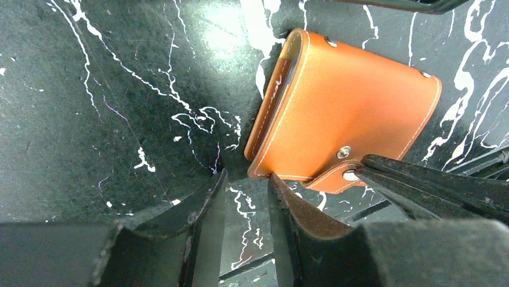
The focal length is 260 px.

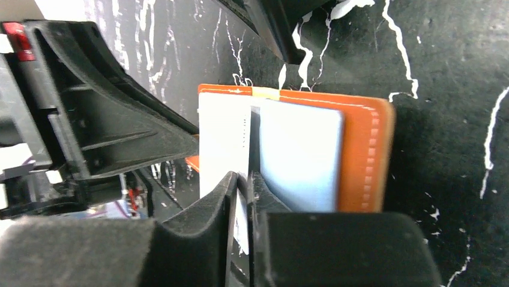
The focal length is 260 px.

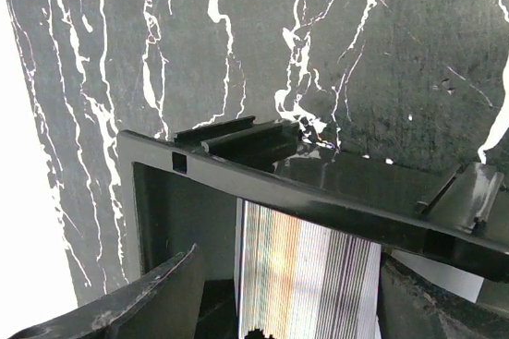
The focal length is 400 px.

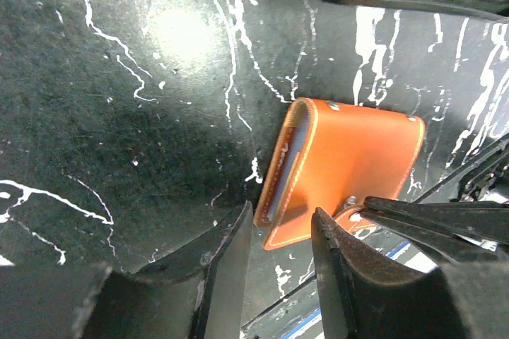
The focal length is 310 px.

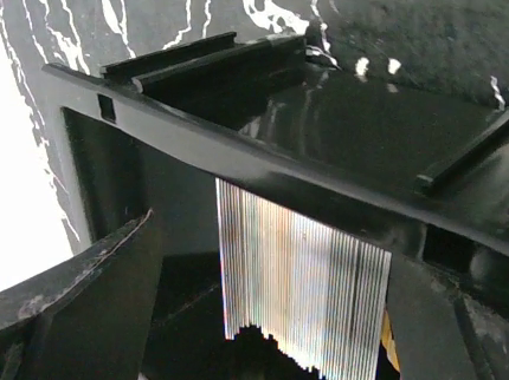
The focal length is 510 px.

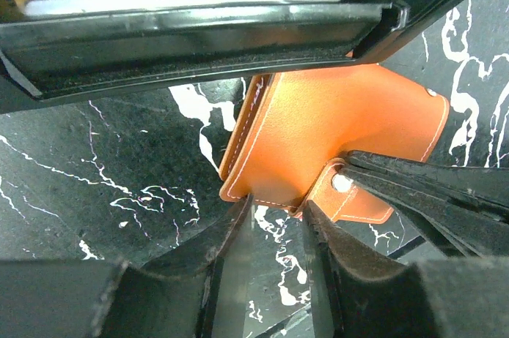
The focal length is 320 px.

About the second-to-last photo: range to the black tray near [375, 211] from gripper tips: 62 millimeters.
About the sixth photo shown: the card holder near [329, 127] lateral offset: 23 millimeters right.
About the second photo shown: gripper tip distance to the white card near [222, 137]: 27 millimeters.
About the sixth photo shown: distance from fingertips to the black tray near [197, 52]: 84 millimeters.
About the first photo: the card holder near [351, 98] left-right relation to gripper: Right.
